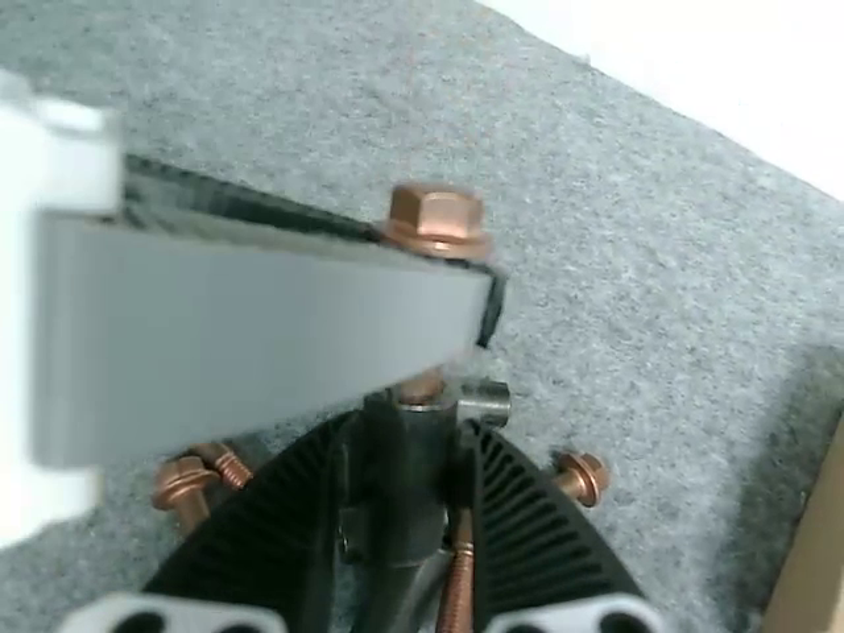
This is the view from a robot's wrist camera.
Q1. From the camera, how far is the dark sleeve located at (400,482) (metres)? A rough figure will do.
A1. Looks like 0.12 m.

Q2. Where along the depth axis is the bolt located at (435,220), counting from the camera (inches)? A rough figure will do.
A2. Maybe 4 in.

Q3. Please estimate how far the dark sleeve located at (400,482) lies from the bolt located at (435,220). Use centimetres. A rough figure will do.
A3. It's about 5 cm.

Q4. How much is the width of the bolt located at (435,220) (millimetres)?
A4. Roughly 15 mm.

